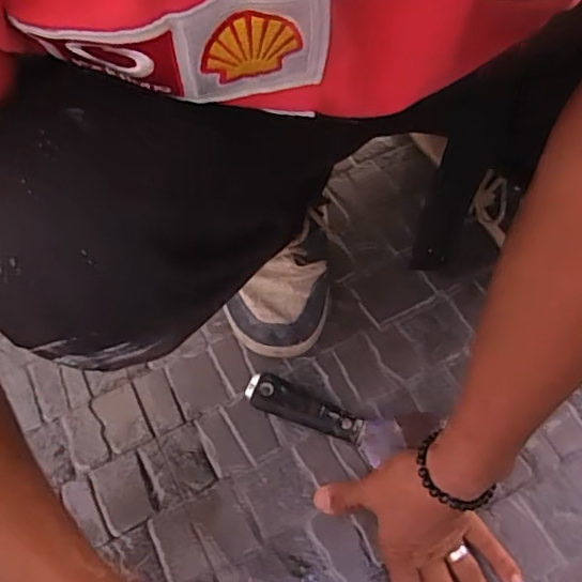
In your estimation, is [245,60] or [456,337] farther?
[456,337]

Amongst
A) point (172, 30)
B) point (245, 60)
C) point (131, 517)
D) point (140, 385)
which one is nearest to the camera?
point (172, 30)

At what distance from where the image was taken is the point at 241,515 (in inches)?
19.78

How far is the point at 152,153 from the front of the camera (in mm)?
236

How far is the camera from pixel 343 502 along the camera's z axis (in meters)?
0.48

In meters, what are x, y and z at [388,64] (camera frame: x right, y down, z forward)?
(0.042, -0.098, 0.263)

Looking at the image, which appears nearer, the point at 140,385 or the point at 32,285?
the point at 32,285

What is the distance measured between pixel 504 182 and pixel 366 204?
0.481ft

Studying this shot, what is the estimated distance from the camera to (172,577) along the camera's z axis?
1.563 ft

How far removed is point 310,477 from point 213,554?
3.88 inches

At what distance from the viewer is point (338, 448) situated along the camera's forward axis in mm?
524

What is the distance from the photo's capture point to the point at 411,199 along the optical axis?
2.129ft

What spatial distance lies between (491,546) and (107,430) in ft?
1.10

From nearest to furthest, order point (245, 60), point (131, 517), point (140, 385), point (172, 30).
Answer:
point (172, 30)
point (245, 60)
point (131, 517)
point (140, 385)

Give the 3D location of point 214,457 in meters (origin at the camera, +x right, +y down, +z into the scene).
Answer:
(-0.066, 0.144, 0.526)

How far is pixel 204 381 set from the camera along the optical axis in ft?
1.82

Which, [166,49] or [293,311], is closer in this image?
[166,49]

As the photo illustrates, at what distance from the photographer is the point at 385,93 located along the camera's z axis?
277 mm

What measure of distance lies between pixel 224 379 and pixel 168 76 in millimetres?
364

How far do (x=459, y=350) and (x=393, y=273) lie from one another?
10.4 centimetres

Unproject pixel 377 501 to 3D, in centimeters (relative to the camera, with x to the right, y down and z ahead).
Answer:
(6.3, 15.3, 44.4)

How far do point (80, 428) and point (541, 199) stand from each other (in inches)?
16.88

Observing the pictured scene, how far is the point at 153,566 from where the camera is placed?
0.48 meters
